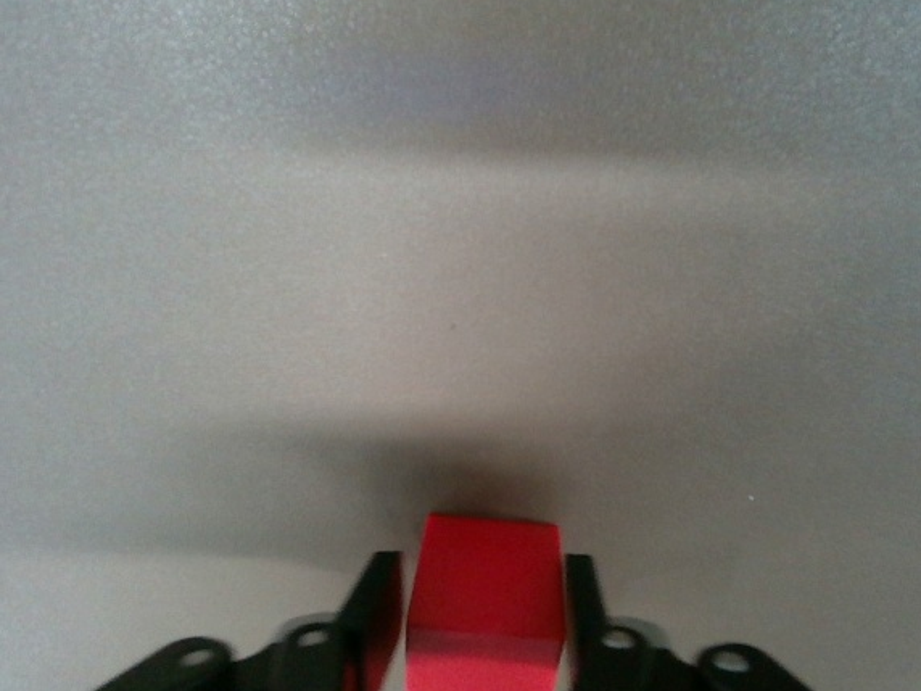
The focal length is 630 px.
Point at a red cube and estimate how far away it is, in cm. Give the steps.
Position in the image: (488, 598)
Edge pixels: (408, 614), (563, 627)
Apparent size = sqrt((563 - 408)**2 + (627 - 614)**2) = 156 px
Real size ~ 3.3 cm
Distance from the camera = focal length * real size / apparent size = 630 * 3.3 / 156 = 13.3 cm
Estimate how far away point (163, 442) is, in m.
0.148
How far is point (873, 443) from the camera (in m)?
0.143
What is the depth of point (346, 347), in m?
0.135
